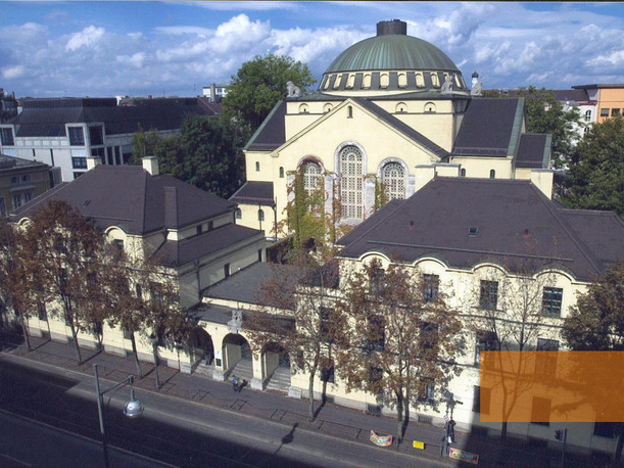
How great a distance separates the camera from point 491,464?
26.6 meters

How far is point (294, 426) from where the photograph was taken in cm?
3031

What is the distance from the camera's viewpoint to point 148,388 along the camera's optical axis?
1361 inches

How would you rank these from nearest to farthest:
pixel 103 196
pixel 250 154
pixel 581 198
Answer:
pixel 103 196, pixel 581 198, pixel 250 154

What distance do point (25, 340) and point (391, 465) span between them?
31116 mm

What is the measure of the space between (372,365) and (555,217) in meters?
12.9

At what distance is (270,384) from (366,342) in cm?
904

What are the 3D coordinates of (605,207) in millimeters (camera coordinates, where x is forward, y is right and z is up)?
(47047, 26663, 2369)

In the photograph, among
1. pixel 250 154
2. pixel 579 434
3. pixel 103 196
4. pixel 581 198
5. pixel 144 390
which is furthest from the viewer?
pixel 250 154

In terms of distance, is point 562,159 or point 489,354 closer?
point 489,354

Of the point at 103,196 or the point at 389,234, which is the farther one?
the point at 103,196

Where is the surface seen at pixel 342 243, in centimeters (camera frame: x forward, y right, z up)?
(3161, 186, -59)

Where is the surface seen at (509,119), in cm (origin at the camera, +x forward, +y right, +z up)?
(5332, 2029, 1183)

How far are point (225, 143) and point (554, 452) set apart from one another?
53.5m

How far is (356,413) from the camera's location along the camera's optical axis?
31.5m

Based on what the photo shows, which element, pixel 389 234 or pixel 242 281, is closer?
pixel 389 234

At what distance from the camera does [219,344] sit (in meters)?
34.7

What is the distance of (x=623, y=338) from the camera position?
918 inches

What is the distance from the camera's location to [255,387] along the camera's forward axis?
34.3m

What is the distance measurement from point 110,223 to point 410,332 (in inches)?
916

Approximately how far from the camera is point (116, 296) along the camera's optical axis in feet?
112

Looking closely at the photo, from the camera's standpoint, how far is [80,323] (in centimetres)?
3803

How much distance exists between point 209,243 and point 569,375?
25768 mm
